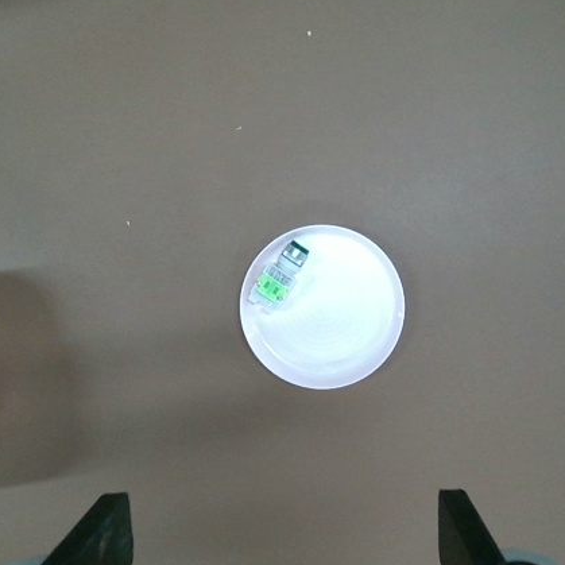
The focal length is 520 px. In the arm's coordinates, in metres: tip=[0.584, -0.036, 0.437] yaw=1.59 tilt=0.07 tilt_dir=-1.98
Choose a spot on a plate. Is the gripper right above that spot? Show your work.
Plate: at (333, 332)
Where the gripper would land: (330, 329)
Offset right in the image ≈ 0.003 m
Offset up in the image ≈ -0.004 m
Image right, in the arm's axes = (cos(yaw), sin(yaw)) = (cos(1.59), sin(1.59)) = (-0.019, 1.000)
Image up, in the arm's axes = (-sin(yaw), cos(yaw)) = (-1.000, -0.019)
Move = offset right × image right + offset up × image up = 0.003 × (-0.019, 1.000) + (-0.004) × (-1.000, -0.019) = (0.004, 0.003) m
Goal = tip + move = (0.584, -0.036) + (0.004, 0.003) = (0.588, -0.033) m
Length of the move = √(0.004² + 0.003²) = 0.005 m
Lined up (within 0.02 m)? 0.005 < 0.02, so yes
